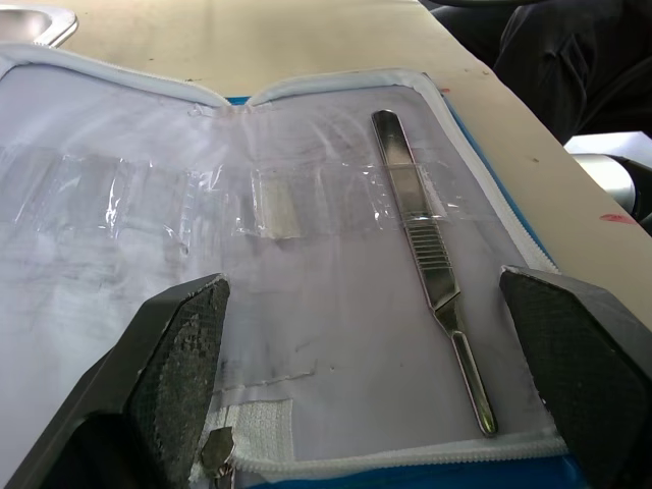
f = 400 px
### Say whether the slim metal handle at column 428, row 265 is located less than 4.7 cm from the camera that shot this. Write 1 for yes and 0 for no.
0

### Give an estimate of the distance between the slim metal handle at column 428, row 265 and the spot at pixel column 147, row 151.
Approximately 10.8 cm.

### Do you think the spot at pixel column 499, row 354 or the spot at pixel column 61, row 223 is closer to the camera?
The spot at pixel column 499, row 354.

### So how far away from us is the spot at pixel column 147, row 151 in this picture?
Approximately 14.6 cm.

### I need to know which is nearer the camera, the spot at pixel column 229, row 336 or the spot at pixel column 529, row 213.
The spot at pixel column 229, row 336.

